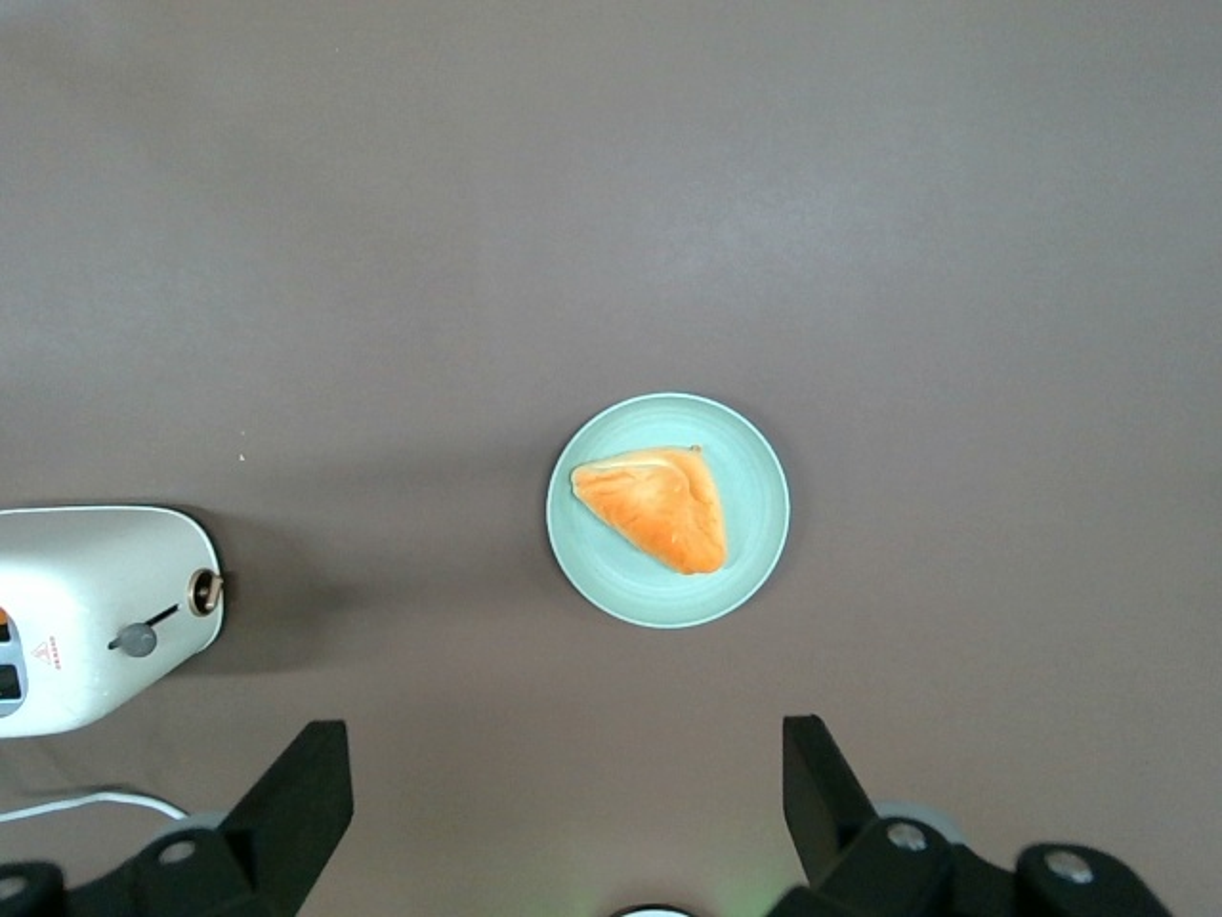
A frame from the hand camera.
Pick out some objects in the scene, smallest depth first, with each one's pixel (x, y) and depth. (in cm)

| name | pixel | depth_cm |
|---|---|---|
| white toaster | [98, 604] | 50.1 |
| bread slice | [665, 501] | 58.4 |
| light blue plate | [621, 581] | 63.1 |

